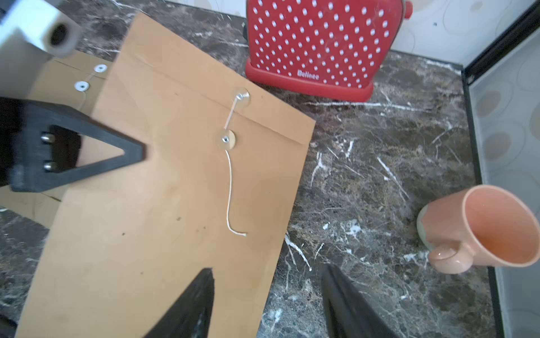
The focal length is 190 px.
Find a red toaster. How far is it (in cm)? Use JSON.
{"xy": [319, 44], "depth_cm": 32.1}
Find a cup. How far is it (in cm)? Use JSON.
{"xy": [477, 227], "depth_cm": 26.7}
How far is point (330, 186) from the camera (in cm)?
34.3
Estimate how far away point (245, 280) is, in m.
0.24
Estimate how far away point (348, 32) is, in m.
0.30
